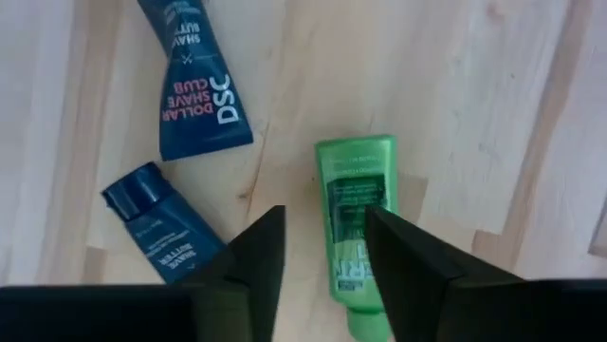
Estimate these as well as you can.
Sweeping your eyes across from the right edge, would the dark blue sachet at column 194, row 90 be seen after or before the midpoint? after
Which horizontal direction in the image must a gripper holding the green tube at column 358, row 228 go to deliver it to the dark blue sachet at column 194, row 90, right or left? left
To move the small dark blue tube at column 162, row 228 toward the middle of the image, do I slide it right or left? right
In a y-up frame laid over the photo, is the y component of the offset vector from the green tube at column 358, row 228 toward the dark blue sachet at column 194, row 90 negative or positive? positive
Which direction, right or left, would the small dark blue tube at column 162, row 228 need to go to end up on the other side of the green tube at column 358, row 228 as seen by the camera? right
